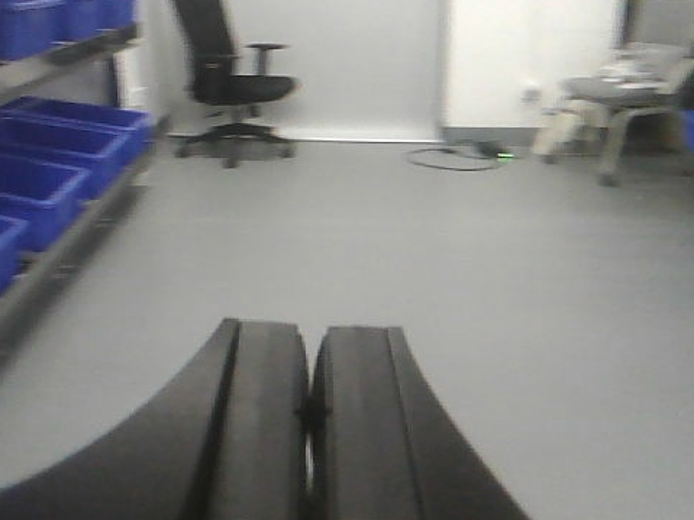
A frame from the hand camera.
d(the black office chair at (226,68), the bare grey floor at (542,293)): 2.0 meters
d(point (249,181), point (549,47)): 1.7 meters
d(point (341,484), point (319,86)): 4.0 meters
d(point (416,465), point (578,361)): 2.0 meters
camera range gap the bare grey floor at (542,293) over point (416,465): 2.2 meters
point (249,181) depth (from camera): 3.4 meters
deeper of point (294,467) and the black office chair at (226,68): the black office chair at (226,68)
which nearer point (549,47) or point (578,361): point (578,361)
